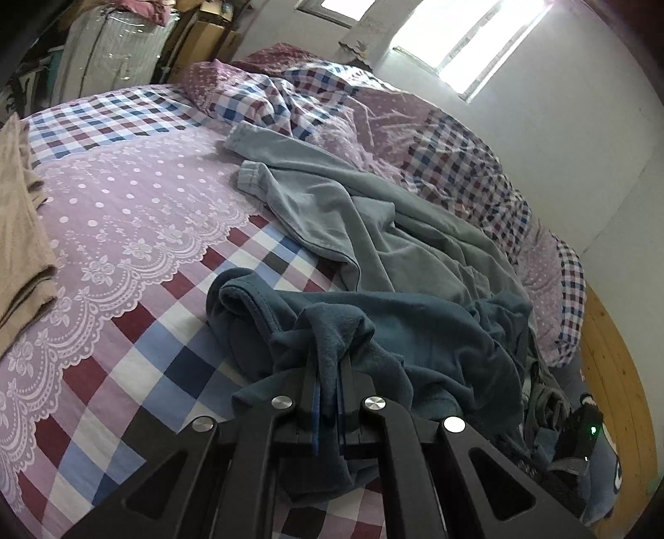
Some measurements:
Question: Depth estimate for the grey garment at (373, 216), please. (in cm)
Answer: ~37cm

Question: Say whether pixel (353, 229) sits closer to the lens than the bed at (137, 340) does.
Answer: no

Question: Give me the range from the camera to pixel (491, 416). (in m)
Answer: ~0.21m

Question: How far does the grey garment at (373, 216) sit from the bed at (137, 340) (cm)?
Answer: ~34cm

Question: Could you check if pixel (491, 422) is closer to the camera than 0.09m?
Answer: no

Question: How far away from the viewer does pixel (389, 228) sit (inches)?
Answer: ~16in

